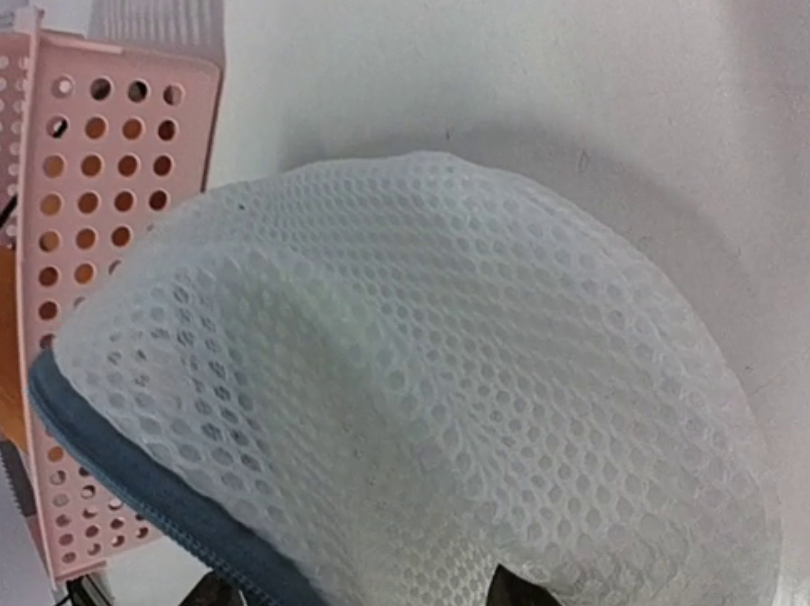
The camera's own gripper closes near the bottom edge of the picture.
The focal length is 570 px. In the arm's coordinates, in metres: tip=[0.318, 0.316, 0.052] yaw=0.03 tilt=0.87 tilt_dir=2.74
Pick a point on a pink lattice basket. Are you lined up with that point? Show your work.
Pink lattice basket: at (96, 129)
Spot straight below the gripper: (408, 574)
Error right in the picture: about -0.152 m
Error up in the picture: about 0.107 m
Picture right, in the arm's axes = (cos(yaw), sin(yaw)) = (cos(0.03), sin(0.03)) = (1.000, 0.030)
Picture up, in the arm's axes = (-sin(yaw), cos(yaw)) = (-0.030, 1.000)
Move = error right * picture right + error up * picture up = -0.152 * (1.000, 0.030) + 0.107 * (-0.030, 1.000) = (-0.155, 0.102) m
New position = tip + move = (0.318, 0.316) + (-0.155, 0.102) = (0.163, 0.418) m
Length of the move = sqrt((-0.155)^2 + 0.102^2) = 0.186 m
Lined up (within 0.02 m)? 0.186 >= 0.02, so no
